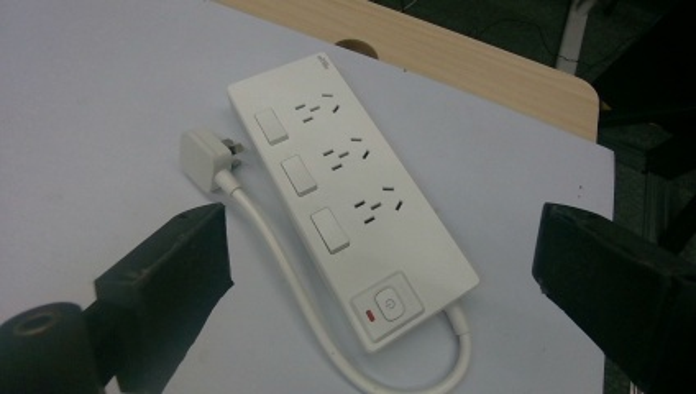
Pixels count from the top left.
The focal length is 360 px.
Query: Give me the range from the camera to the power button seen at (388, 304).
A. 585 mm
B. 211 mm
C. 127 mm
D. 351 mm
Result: B
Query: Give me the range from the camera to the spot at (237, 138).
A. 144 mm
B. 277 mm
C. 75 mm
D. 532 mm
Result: B
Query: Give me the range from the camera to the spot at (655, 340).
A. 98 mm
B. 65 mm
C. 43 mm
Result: B
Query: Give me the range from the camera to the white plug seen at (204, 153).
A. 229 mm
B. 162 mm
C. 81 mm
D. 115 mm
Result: A
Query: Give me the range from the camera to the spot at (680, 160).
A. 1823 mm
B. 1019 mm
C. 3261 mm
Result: B
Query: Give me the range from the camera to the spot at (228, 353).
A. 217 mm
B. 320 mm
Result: A
